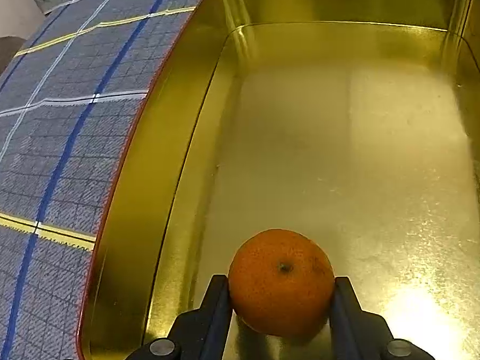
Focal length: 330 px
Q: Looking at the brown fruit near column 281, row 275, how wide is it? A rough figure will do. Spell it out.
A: Four centimetres
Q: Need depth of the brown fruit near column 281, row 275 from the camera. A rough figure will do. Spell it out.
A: Ten centimetres
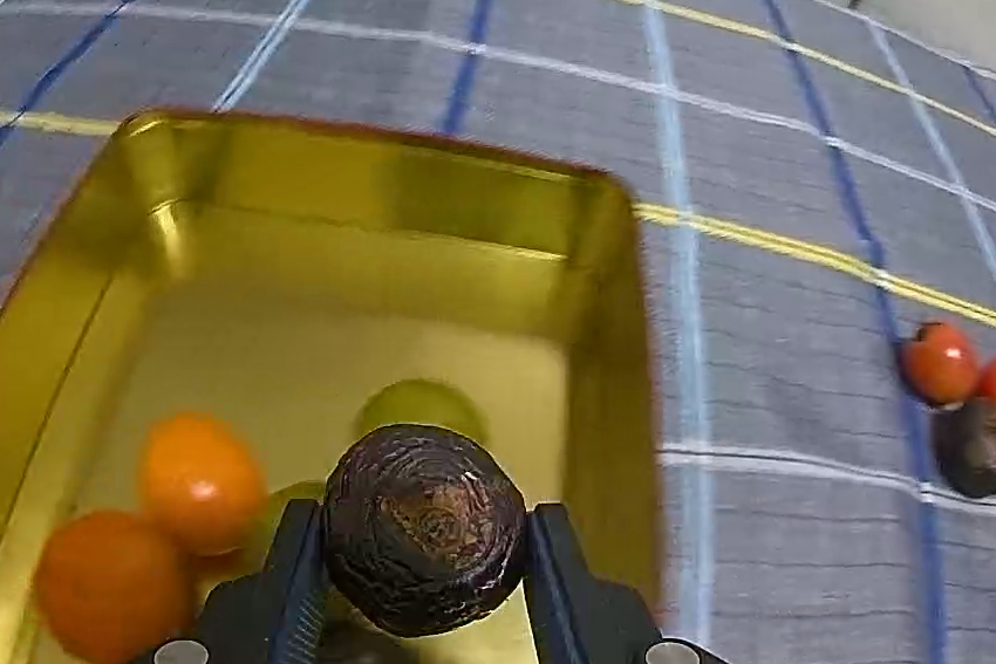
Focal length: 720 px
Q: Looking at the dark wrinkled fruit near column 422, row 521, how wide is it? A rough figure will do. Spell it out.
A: Three centimetres
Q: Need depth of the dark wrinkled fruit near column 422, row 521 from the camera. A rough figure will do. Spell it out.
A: Eleven centimetres
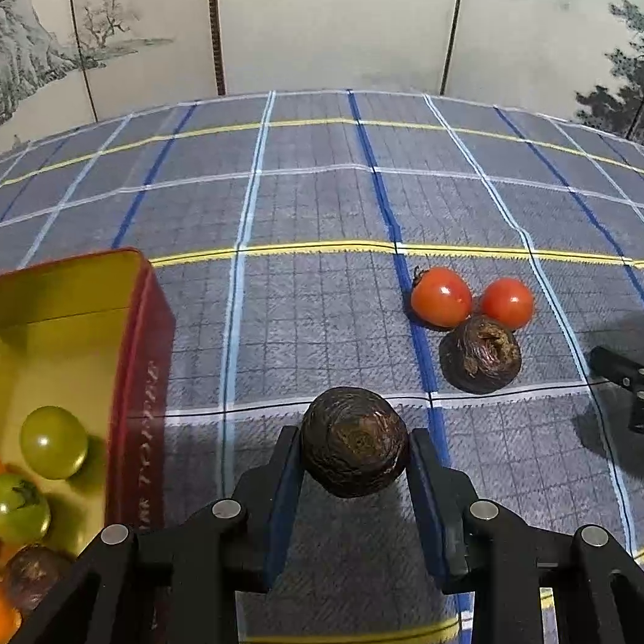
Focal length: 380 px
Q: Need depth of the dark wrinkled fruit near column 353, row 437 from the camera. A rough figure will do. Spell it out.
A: Eleven centimetres
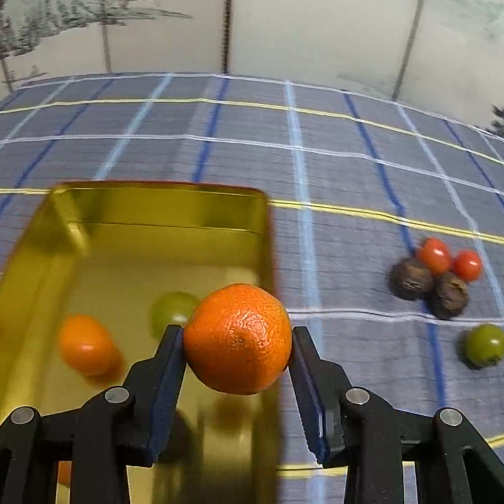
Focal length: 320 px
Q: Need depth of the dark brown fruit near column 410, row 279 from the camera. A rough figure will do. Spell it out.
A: Twenty-two centimetres
